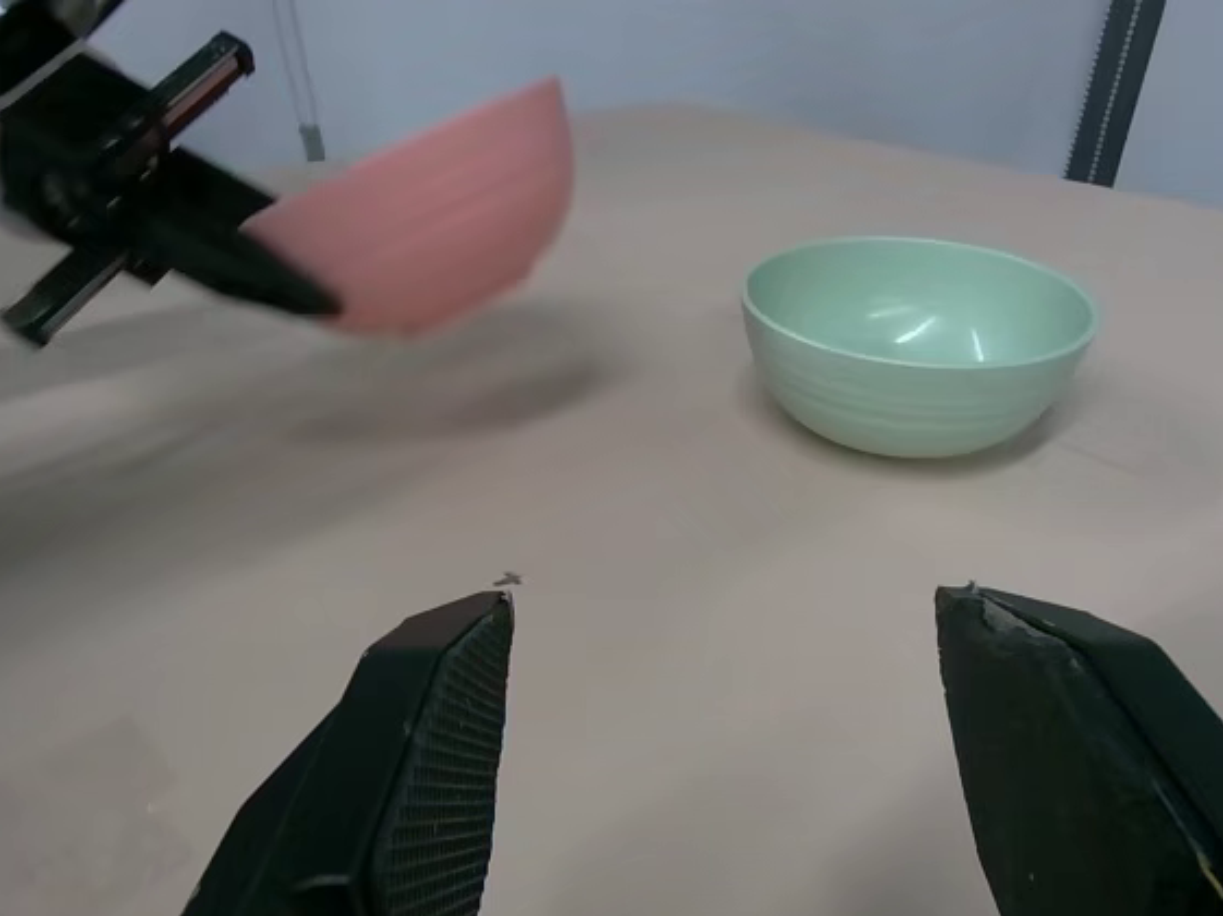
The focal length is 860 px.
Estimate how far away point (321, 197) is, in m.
0.269
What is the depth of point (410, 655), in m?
0.076
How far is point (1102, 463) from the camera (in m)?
0.328
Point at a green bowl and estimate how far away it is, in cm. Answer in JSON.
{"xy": [918, 336], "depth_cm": 37.6}
